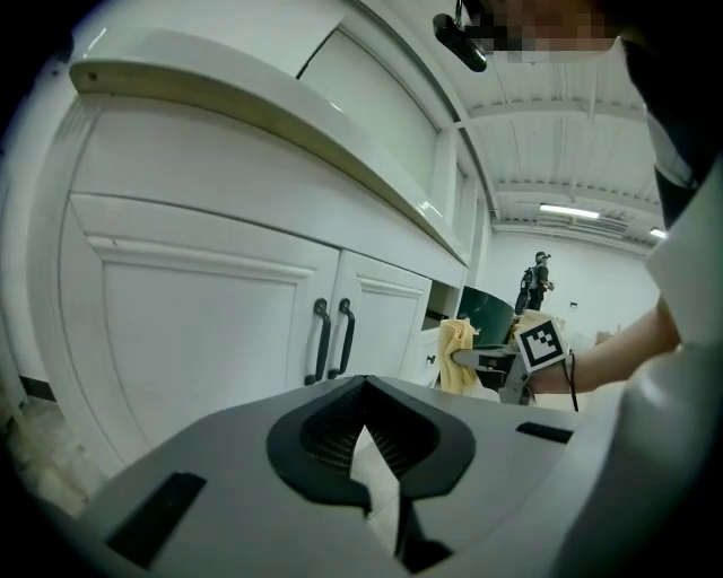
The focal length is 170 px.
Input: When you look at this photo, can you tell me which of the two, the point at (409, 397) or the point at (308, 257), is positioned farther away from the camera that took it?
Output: the point at (308, 257)
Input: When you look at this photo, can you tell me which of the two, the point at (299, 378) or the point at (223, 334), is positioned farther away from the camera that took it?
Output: the point at (299, 378)
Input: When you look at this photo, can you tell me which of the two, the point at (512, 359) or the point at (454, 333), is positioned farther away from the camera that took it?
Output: the point at (454, 333)
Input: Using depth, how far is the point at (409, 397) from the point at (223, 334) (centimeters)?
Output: about 17.1 centimetres
